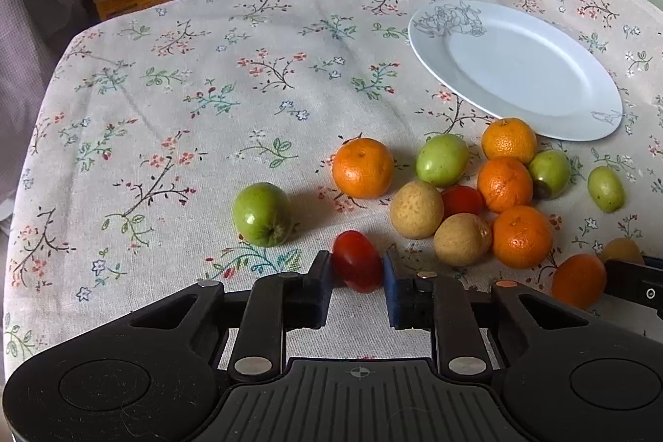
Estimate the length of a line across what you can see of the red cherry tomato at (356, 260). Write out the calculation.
Actual span: about 2.9 cm
Edges: (352, 230), (362, 293)
Span in pixels = sqrt((362 - 352)^2 + (293 - 230)^2) = 64 px
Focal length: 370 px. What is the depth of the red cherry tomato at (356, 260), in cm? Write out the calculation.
Depth = focal length * actual span / span in pixels = 370 * 2.9 / 64 = 16.8 cm
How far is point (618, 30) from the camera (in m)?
0.318
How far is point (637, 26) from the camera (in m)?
0.290
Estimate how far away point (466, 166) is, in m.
0.198
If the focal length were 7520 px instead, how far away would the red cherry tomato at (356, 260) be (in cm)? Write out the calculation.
Depth = focal length * actual span / span in pixels = 7520 * 2.9 / 64 = 340.8 cm
